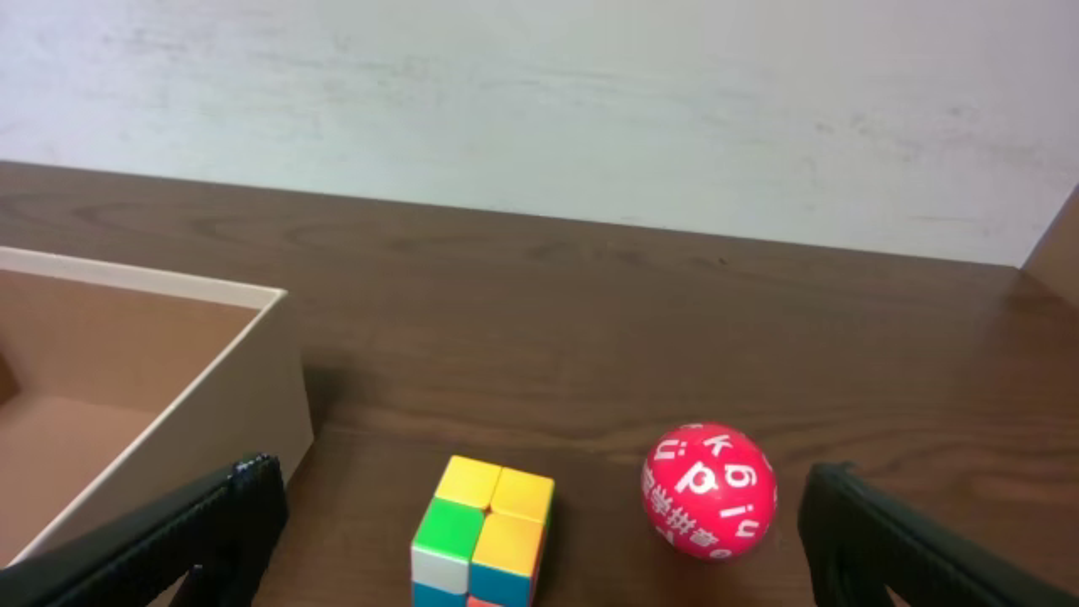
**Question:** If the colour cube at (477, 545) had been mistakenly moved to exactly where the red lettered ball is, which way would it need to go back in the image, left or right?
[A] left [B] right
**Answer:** A

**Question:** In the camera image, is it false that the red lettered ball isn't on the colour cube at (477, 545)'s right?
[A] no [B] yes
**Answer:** B

